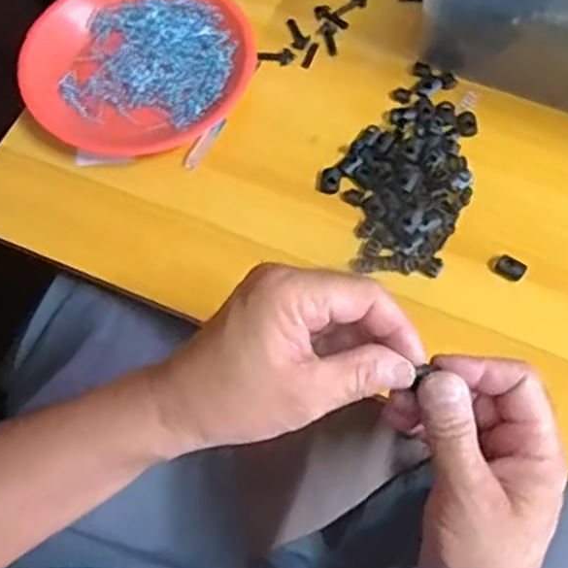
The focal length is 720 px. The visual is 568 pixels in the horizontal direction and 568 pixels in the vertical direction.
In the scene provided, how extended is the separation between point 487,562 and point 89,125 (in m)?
0.439

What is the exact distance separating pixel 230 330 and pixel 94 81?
356 mm

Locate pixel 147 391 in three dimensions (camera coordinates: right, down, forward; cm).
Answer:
(-6.6, 5.1, 34.6)

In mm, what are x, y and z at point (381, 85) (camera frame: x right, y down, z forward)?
(82, -169, 603)

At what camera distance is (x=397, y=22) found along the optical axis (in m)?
0.628

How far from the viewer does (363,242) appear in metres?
0.544

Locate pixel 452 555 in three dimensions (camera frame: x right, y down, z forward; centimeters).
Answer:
(7.6, 12.3, 34.0)

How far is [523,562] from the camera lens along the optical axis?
13.33 inches

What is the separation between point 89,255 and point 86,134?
0.106 meters

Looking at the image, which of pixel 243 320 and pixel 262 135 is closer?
pixel 243 320

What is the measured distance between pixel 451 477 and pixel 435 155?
0.965ft

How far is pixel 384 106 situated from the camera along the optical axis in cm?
59.4

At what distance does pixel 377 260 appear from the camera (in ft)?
1.744

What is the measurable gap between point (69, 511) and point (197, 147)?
0.313 meters

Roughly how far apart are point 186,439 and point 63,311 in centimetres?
26.5

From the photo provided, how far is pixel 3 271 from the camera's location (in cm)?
79.7

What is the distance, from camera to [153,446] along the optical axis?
339mm

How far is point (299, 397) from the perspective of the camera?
33.2cm

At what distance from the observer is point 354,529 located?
593 mm
